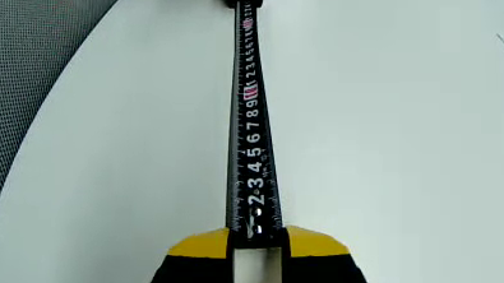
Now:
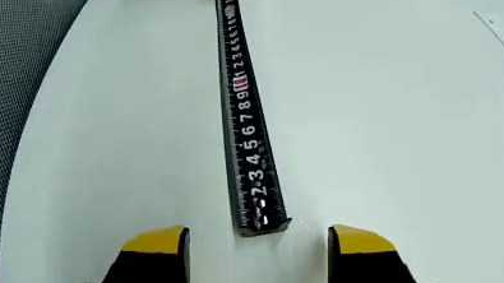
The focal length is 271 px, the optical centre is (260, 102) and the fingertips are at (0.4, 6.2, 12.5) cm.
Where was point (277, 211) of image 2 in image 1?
[273, 221]
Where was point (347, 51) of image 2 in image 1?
[363, 67]
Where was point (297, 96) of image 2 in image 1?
[307, 108]
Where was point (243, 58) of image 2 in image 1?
[255, 68]
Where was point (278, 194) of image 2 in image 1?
[277, 204]
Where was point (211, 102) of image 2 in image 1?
[219, 110]
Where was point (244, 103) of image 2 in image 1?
[252, 112]
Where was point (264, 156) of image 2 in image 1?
[266, 164]
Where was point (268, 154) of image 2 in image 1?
[270, 163]
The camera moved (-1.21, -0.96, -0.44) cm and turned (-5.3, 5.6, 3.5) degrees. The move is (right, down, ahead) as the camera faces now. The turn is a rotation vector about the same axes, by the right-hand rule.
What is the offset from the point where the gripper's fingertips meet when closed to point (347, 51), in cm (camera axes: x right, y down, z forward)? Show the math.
Same point in image 1: (363, 67)
Lens distortion: too large to triangulate
Depth by eye: about 22.6 cm
Right of the camera: about 7.6 cm
Down from the camera: about -4.5 cm
Offset = (right, down, depth) - fingertips = (7.6, -4.5, 22.6) - (0.4, 6.2, 12.5) = (7.2, -10.7, 10.1) cm
Is that point where the fingertips would close? no
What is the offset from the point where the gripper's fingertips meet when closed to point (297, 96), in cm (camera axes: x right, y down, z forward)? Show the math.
Same point in image 1: (307, 108)
Lens distortion: small
Corrected for the turn = (307, 108) rotated by (5.3, -5.6, -3.5) degrees = (280, 81)
Parallax in x = 280 - 297 = -17 px
Pixels from centre = 280 - 260 = 20 px
Depth = (focal length * move right - pixels from centre * move ahead) / parallax = (271 * (-1.21) - 20 * (-0.44)) / (-17) = (-327.91 - (-8.8)) / (-17) = -319.11 / (-17) = 18.8 cm
Right of the camera = (x - centre x) * depth / focal length = (297 - 260) * 18.8 / 271 = 2.6 cm
Down from the camera = (y - centre y) * depth / focal length = (96 - 102) * 18.8 / 271 = -0.4 cm
Offset = (right, down, depth) - fingertips = (2.6, -0.4, 18.8) - (0.4, 6.2, 12.5) = (2.2, -6.6, 6.3) cm
Is that point where the fingertips would close? no
